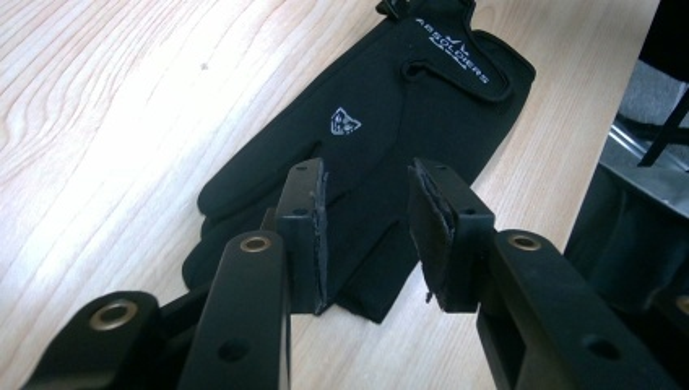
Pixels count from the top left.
> the camera and the small white logo at (345, 122) less than 10 centimetres apart?
no
> Which of the spot at (182, 332) or the spot at (504, 26) is the shorter distance from the camera?
spot at (182, 332)
> So how much further back is the spot at (589, 65) than the spot at (4, 189), then in cm? Number only.
10
> camera to the spot at (524, 93) distance pls
Measure in cm. Number only.
22
> I'd like to know the distance between the spot at (589, 65) and the small white logo at (345, 122). Measure in cm. Number only.
21
> Which of the spot at (624, 257) and the spot at (28, 290) is at the greater distance from the camera?
spot at (624, 257)
> How far is the spot at (182, 332) from the spot at (28, 290) in cm? Number only.
13
